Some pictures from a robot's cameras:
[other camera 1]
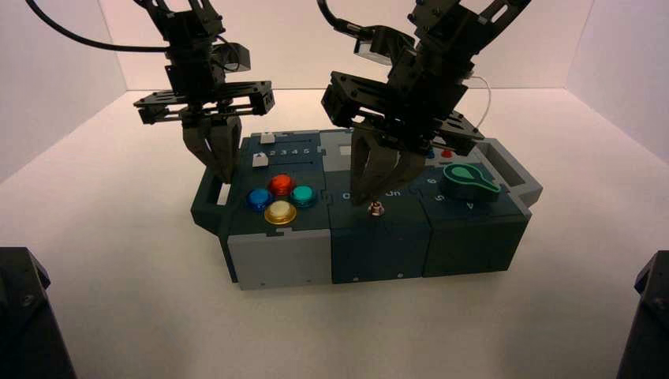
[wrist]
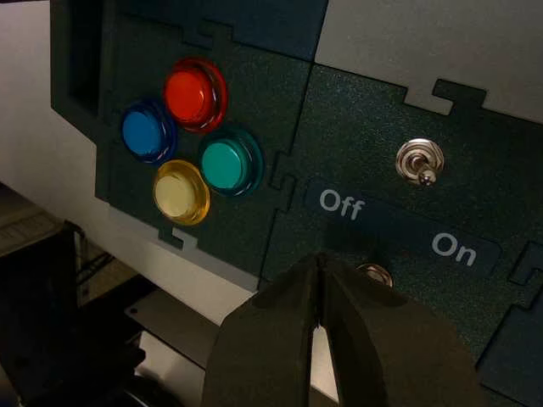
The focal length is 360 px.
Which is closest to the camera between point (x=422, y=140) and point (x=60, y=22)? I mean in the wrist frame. Point (x=422, y=140) is in front.
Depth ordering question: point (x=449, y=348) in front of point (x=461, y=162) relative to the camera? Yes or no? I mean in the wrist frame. Yes.
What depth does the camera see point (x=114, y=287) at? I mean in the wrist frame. 501mm.
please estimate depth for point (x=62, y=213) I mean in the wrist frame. Roughly 371mm from the viewpoint.
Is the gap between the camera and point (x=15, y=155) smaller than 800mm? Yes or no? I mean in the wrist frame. Yes.
